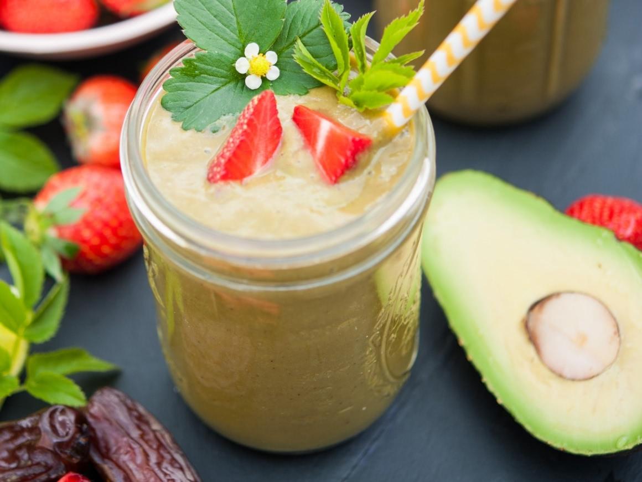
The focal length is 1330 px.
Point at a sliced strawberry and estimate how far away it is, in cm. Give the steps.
Position in the image: (249, 141)
Edges: (217, 181), (276, 100)
Apparent size = sqrt((276 - 217)^2 + (181 - 100)^2) = 100 px
True size ≈ 2.5 cm
Depth = focal length * true size / apparent size = 1330 * 2.5 / 100 = 33.2 cm
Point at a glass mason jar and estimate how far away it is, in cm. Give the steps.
Position in the image: (284, 304)
Edges: (124, 173), (397, 391)
Apparent size = sqrt((397 - 124)^2 + (391 - 173)^2) = 349 px
True size ≈ 9.1 cm
Depth = focal length * true size / apparent size = 1330 * 9.1 / 349 = 34.7 cm
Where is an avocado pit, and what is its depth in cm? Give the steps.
Position in the image: (573, 334)
Edges: (532, 306), (612, 362)
Apparent size = sqrt((612 - 532)^2 + (362 - 306)^2) = 98 px
True size ≈ 2.8 cm
Depth = focal length * true size / apparent size = 1330 * 2.8 / 98 = 38.0 cm
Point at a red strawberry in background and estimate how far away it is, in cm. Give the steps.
Position in the image: (84, 219)
Edges: (50, 178), (120, 261)
Apparent size = sqrt((120 - 50)^2 + (261 - 178)^2) = 109 px
True size ≈ 3.5 cm
Depth = focal length * true size / apparent size = 1330 * 3.5 / 109 = 42.7 cm
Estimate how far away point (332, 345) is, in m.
0.347
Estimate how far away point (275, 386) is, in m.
0.356
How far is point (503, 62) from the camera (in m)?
0.434
